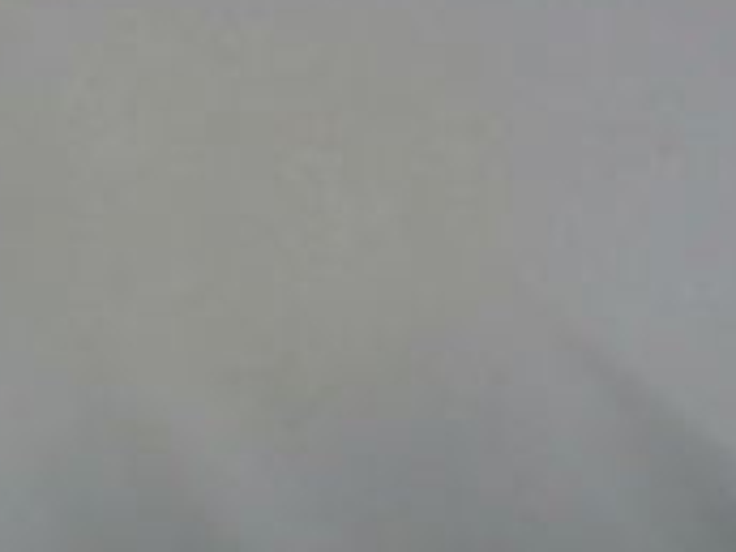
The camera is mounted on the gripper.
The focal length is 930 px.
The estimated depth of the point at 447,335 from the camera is 19.7 centimetres.
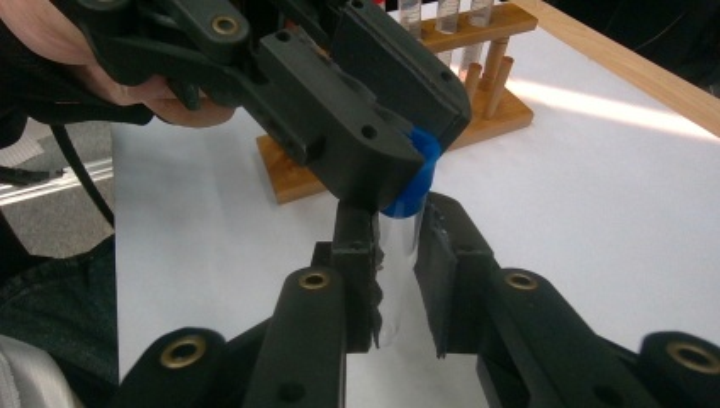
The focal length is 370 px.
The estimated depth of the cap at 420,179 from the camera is 8.6 centimetres.
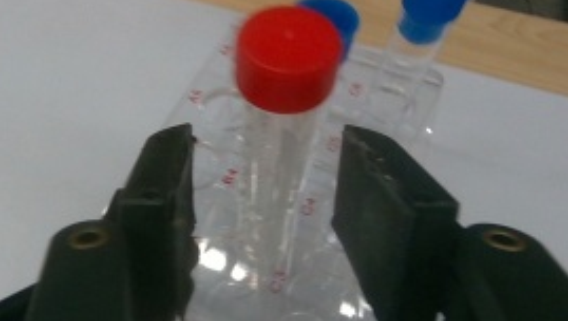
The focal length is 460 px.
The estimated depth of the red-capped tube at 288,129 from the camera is 9.7 centimetres.
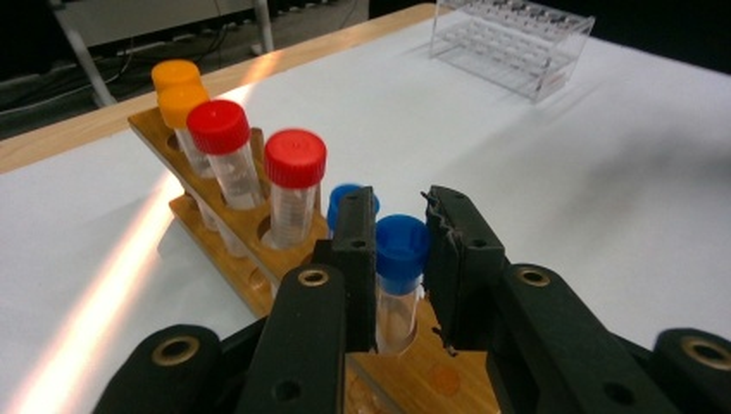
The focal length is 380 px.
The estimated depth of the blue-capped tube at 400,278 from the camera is 9.5 centimetres.
